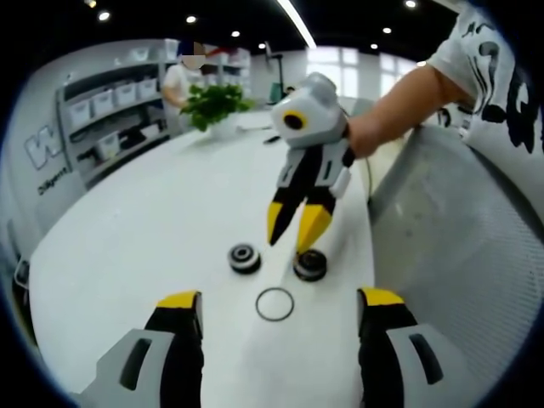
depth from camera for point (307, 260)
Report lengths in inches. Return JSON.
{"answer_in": 8.2}
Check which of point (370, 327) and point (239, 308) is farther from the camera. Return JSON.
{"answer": "point (239, 308)"}
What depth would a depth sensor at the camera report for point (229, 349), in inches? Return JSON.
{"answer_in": 5.4}
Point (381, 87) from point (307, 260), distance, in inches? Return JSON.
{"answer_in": 194.8}
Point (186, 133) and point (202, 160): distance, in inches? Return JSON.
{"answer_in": 33.7}
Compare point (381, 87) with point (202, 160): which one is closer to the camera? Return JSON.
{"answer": "point (202, 160)"}
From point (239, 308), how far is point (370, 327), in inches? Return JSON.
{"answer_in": 6.1}
